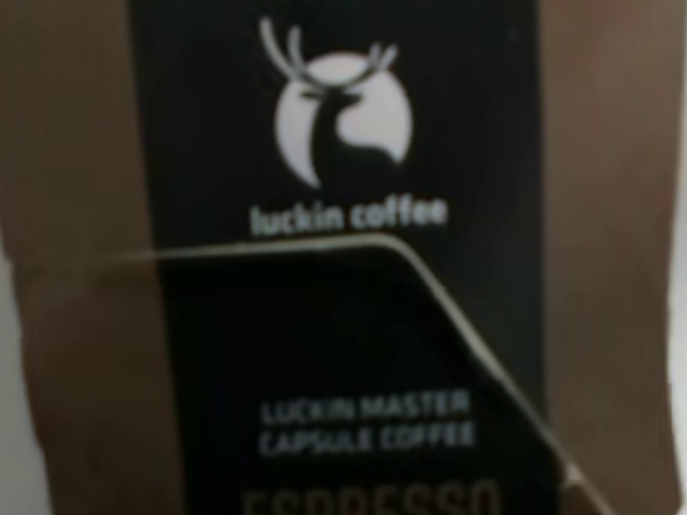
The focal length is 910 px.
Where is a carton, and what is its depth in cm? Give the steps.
Position in the image: (339, 249)
Edges: (24, 361), (665, 361)
Size in pixels = 665 - 24 = 641 px
Real size ≈ 5.8 cm
Distance = focal length * real size / size in pixels = 910 * 5.8 / 641 = 8.2 cm
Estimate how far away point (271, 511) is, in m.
0.09
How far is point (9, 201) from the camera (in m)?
0.08
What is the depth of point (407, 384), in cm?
8.3
